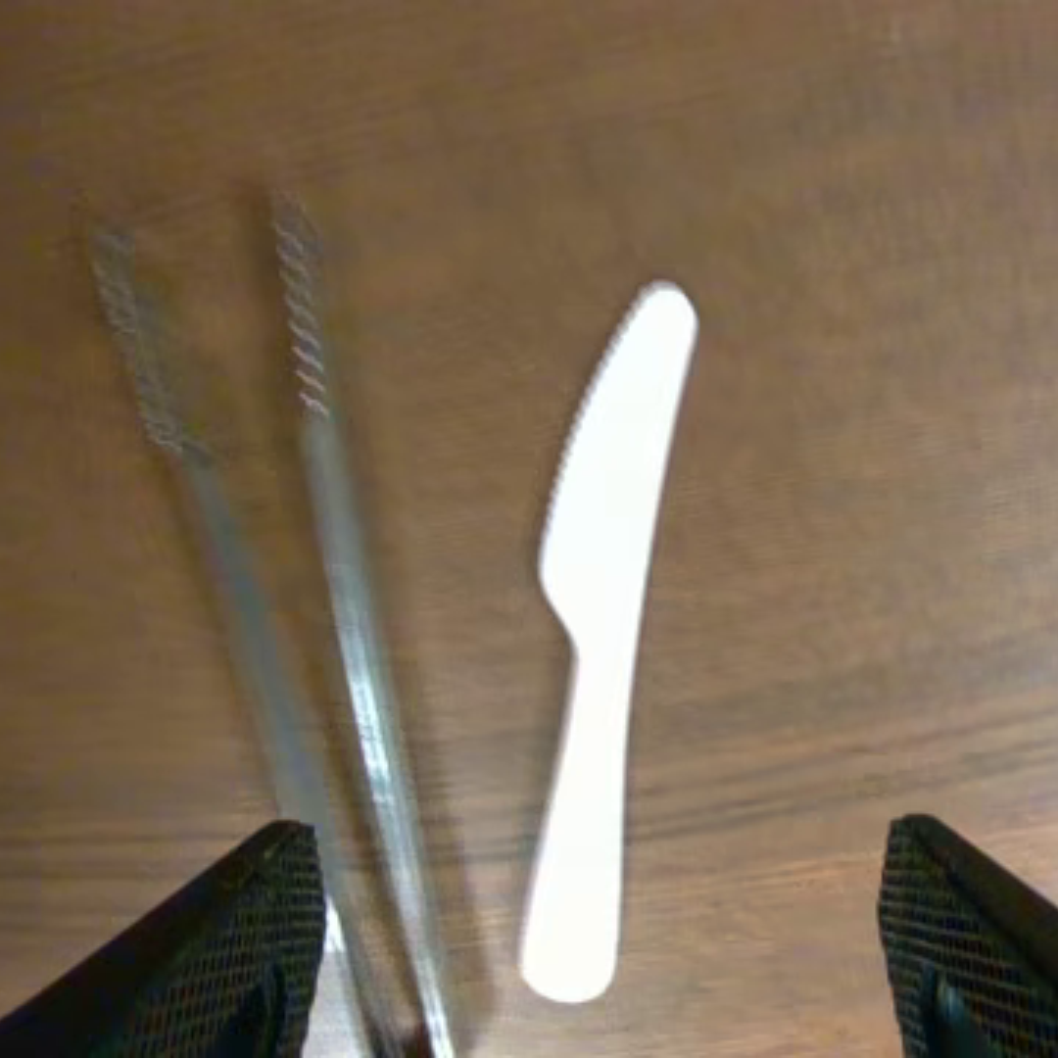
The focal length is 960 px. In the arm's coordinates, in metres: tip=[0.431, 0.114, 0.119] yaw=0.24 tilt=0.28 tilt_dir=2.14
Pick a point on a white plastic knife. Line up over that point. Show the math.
White plastic knife: at (601, 515)
Spot straight below the gripper: (655, 571)
Error right in the image ≈ -0.012 m
Error up in the image ≈ 0.013 m
Image right, in the arm's axes = (cos(yaw), sin(yaw)) = (cos(0.24), sin(0.24)) = (0.971, 0.238)
Image up, in the arm's axes = (-sin(yaw), cos(yaw)) = (-0.238, 0.971)
Move = error right × image right + error up × image up = -0.012 × (0.971, 0.238) + 0.013 × (-0.238, 0.971) = (-0.015, 0.010) m
Target = tip + move = (0.431, 0.114) + (-0.015, 0.010) = (0.416, 0.124) m
Length of the move = √((-0.015)² + 0.010²) = 0.018 m
Lined up before the move (within 0.02 m)? 0.018 < 0.02, so yes
